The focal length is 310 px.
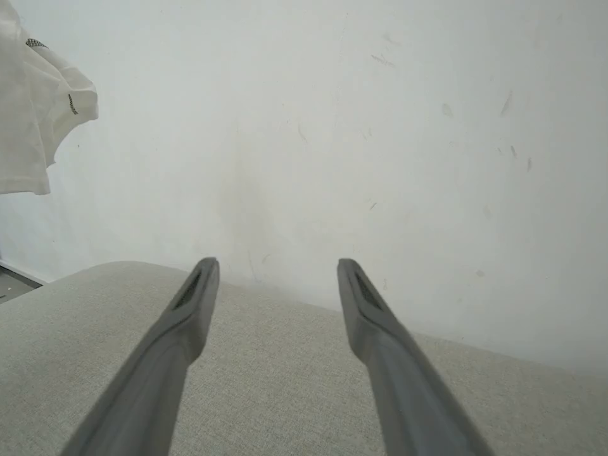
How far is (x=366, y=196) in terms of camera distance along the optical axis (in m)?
0.47

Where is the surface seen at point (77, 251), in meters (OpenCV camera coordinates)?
(-0.753, 0.078, 0.976)

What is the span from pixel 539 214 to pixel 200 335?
432mm

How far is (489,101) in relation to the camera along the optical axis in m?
0.37

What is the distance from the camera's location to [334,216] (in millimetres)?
510

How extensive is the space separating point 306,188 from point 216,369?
310 mm

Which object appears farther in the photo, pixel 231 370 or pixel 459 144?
pixel 459 144

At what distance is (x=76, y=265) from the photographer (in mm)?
1018

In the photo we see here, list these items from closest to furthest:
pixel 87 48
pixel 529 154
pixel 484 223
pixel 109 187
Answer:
pixel 529 154
pixel 484 223
pixel 87 48
pixel 109 187

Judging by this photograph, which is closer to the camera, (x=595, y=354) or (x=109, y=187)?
(x=595, y=354)

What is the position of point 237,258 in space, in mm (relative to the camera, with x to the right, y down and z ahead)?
(-142, 65, 647)

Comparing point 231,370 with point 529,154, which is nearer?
point 231,370

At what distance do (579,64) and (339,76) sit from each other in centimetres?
26.0

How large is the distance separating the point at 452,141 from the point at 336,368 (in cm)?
30.3

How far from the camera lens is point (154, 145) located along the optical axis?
2.114 feet

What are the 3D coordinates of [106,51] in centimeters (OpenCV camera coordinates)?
(-41.3, -37.0, 61.4)

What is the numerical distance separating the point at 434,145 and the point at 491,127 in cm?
6.4

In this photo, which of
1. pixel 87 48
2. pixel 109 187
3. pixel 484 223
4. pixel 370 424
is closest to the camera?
pixel 370 424

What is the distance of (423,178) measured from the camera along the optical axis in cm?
43.1

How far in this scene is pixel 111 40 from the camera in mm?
598

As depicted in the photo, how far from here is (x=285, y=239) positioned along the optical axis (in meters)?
0.57

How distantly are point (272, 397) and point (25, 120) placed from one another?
1.223ft

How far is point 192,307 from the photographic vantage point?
0.09 metres
